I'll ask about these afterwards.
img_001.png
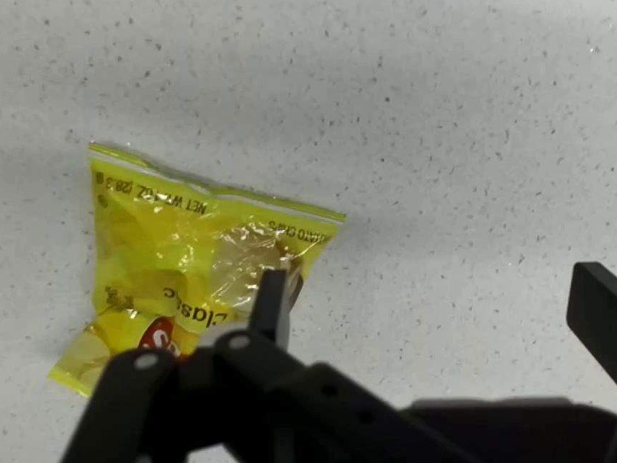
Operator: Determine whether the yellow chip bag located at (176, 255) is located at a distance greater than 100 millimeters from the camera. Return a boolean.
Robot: True
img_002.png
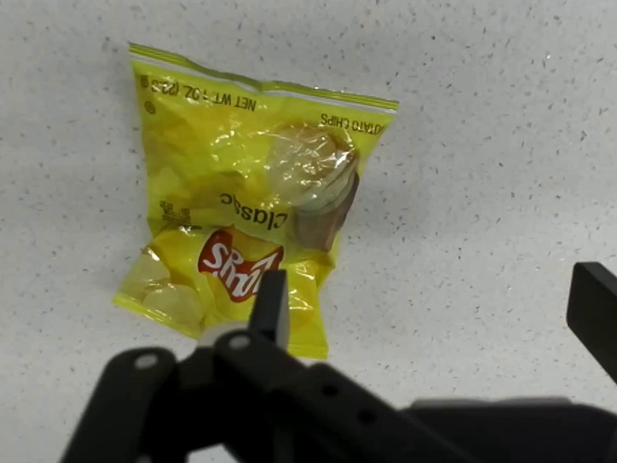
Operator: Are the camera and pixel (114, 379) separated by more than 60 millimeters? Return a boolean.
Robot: True
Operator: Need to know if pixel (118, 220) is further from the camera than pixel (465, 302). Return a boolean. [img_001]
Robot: False
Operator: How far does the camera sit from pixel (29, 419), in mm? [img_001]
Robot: 369 millimeters.
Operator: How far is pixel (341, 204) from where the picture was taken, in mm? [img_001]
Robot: 288 millimeters.
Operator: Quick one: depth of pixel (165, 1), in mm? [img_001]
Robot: 240 millimeters.
